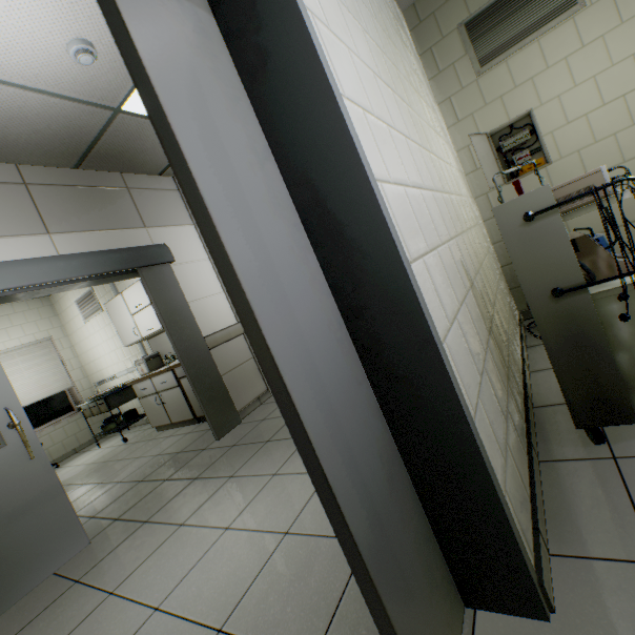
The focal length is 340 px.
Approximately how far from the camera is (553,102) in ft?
9.54

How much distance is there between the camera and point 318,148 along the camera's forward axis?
3.02ft

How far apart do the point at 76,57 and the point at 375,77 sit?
222 cm

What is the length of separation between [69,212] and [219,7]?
10.7ft

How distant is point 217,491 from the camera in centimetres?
265

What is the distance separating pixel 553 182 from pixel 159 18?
11.3ft

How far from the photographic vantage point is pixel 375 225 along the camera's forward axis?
0.90m

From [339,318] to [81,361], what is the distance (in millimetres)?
8371

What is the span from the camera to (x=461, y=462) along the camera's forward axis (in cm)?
98

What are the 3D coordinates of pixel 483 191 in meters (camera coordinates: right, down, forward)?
(1.66, -1.26, 3.35)

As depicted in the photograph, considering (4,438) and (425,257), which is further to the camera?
(4,438)

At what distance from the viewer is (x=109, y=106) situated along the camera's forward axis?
9.47 feet

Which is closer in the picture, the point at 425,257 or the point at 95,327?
the point at 425,257

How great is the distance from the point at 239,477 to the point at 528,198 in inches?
106

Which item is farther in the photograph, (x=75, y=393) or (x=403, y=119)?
(x=75, y=393)

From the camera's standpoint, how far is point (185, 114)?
2.45 feet

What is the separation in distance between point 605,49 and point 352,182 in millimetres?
3351

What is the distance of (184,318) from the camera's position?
396 cm

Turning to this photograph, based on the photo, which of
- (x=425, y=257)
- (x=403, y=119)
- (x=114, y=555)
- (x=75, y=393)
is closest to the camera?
(x=425, y=257)

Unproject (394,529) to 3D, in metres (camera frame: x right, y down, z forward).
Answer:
(0.21, 0.58, 0.93)

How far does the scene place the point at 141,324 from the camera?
5.23m

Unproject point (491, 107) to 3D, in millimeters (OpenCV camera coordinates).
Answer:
(1632, -1968, 3125)

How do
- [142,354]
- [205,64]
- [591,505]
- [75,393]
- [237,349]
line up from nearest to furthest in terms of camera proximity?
[205,64] < [591,505] < [237,349] < [142,354] < [75,393]
